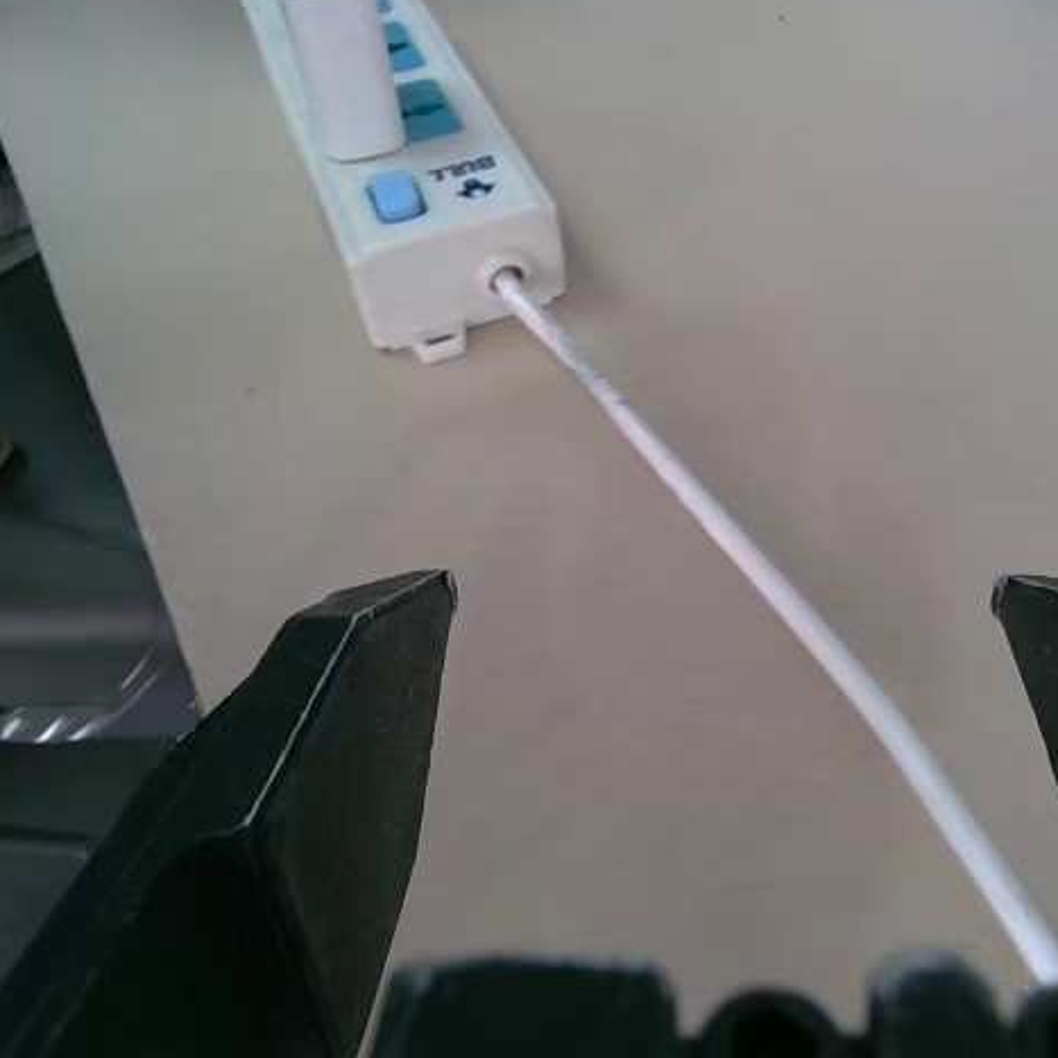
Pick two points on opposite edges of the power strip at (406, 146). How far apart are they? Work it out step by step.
Physical span ≈ 5.8 cm
Edge pixels: (315, 181), (493, 113)
Span in the image = √((493 - 315)² + (181 - 113)²) = 191 px
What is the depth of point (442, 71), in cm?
28.9
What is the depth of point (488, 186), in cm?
25.4
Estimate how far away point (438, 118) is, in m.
0.273
